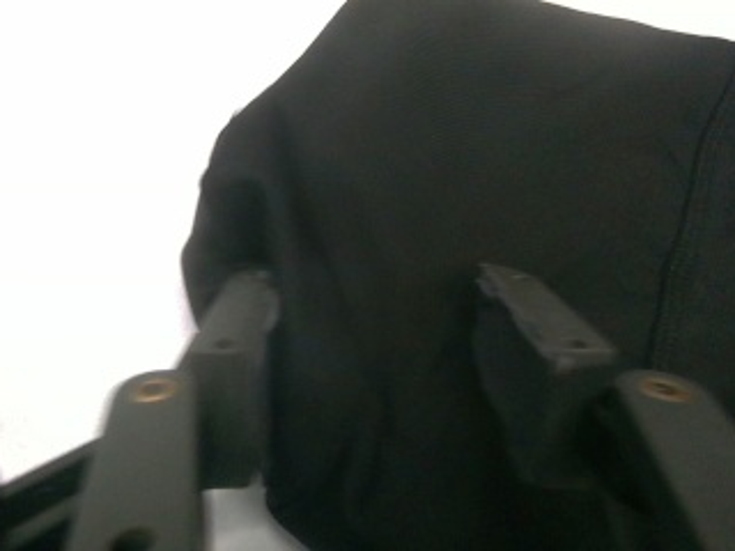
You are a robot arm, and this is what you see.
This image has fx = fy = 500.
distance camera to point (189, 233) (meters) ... 0.105
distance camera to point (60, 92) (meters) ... 0.126
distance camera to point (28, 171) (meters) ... 0.116
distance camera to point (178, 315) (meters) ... 0.106
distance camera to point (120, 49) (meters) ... 0.135
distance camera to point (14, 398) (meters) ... 0.095
